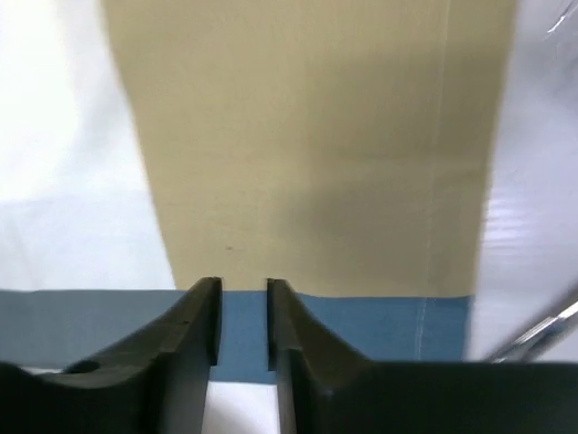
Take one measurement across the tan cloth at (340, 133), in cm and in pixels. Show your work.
True size ≈ 14.5 cm
Endpoints: (140, 133), (491, 133)
Apparent size = 491 − 140 = 351 px
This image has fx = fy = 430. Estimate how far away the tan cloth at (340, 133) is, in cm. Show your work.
Distance = focal length × true size ÷ apparent size = 430 × 14.5 ÷ 351 = 17.8 cm
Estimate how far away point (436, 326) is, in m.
0.209
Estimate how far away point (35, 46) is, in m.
0.177
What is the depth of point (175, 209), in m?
0.207
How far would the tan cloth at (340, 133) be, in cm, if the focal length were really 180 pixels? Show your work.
Distance = focal length × true size ÷ apparent size = 180 × 14.5 ÷ 351 = 7.4 cm
